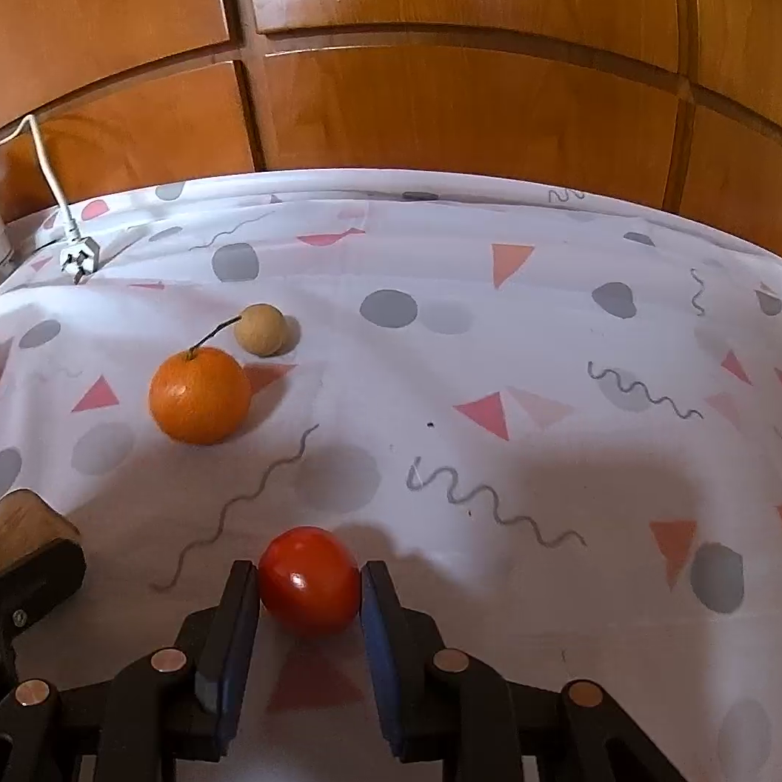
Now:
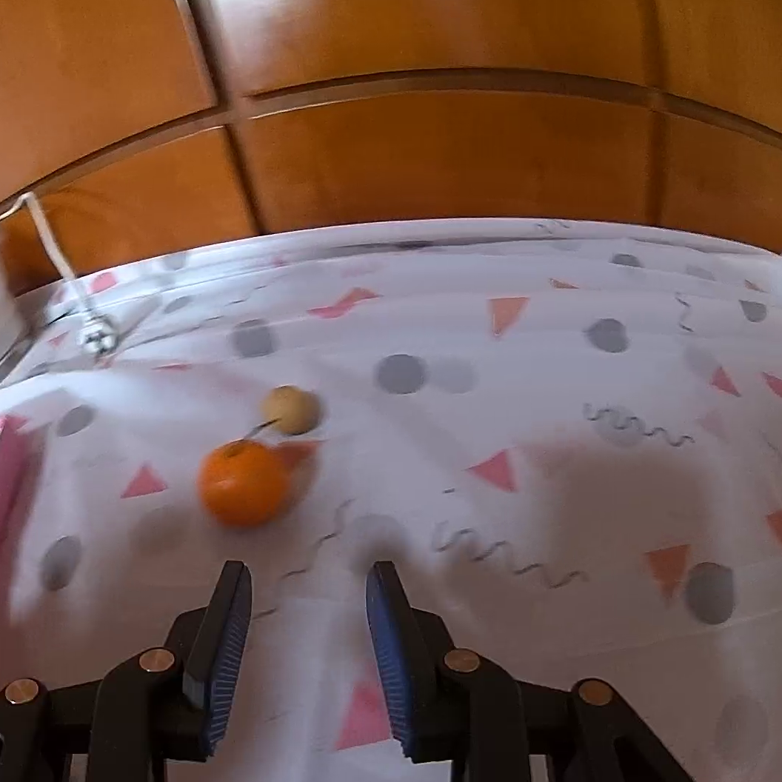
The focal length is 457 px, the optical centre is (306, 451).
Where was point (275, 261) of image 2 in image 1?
[271, 197]
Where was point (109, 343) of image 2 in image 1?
[90, 266]
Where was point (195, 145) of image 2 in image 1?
[204, 78]
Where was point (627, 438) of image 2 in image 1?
[632, 402]
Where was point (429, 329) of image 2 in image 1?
[425, 269]
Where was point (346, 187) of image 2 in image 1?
[355, 133]
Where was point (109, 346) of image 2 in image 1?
[90, 269]
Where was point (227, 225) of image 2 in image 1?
[228, 161]
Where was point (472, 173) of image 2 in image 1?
[486, 133]
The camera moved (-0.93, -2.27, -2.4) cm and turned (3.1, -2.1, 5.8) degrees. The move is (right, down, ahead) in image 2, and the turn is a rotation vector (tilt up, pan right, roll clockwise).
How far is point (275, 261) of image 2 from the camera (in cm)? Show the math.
Match in image 1: (271, 197)
Lens distortion: too large to triangulate
Depth by eye ≈ 38.9 cm
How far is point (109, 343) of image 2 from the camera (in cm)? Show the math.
Match in image 1: (90, 266)
Lens distortion: too large to triangulate
Depth by eye ≈ 35.7 cm
